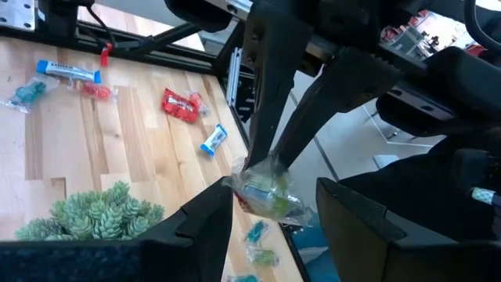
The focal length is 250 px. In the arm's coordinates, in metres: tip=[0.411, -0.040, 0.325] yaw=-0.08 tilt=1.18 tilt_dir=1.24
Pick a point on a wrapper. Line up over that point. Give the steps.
Wrapper: at (266, 192)
Spot straight below the gripper: (276, 187)
Offset right in the image ≈ -0.003 m
Offset up in the image ≈ -0.002 m
Image right, in the arm's axes = (cos(yaw), sin(yaw)) = (cos(-0.08), sin(-0.08)) = (0.997, -0.080)
Image up, in the arm's axes = (-sin(yaw), cos(yaw)) = (0.080, 0.997)
Move = offset right * image right + offset up * image up = -0.003 * (0.997, -0.080) + (-0.002) * (0.080, 0.997) = (-0.003, -0.002) m
Goal = tip + move = (0.411, -0.040) + (-0.003, -0.002) = (0.408, -0.042) m
Length of the move = sqrt((-0.003)^2 + (-0.002)^2) = 0.004 m
Already lined up (within 0.02 m)? 0.004 < 0.02, so yes
